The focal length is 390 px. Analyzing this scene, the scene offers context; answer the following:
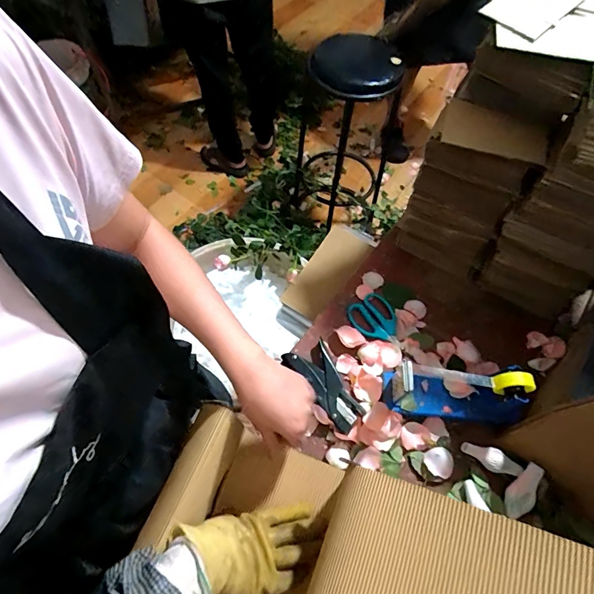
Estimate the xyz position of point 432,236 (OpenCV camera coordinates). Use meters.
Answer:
(0.242, -0.108, 0.694)

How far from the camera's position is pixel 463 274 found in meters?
0.719

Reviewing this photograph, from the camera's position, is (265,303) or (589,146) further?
(265,303)

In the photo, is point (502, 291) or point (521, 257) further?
point (502, 291)

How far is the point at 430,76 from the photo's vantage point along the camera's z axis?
91.52 inches

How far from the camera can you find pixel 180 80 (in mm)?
1969

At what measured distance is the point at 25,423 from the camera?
0.746 ft

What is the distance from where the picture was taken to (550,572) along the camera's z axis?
0.296m

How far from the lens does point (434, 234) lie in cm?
69.0

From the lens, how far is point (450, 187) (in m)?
0.612

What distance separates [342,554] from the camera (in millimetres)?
381

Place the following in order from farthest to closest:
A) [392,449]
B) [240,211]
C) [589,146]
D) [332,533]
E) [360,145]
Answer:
[360,145] → [240,211] → [392,449] → [589,146] → [332,533]

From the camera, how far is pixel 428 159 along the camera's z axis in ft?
1.935

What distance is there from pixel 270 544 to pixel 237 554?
0.046m

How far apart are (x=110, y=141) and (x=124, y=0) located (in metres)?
1.467

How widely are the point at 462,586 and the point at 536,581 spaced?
5.6 cm

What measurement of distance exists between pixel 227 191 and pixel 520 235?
62.99 inches

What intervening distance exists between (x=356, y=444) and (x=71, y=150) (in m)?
0.514

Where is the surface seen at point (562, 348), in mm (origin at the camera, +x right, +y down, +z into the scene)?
(436, 84, 639)

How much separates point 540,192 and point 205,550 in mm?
596

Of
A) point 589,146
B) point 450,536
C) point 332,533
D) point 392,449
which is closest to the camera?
point 450,536

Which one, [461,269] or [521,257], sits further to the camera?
[461,269]

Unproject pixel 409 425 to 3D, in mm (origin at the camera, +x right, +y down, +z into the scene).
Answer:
(172, 196, 597)
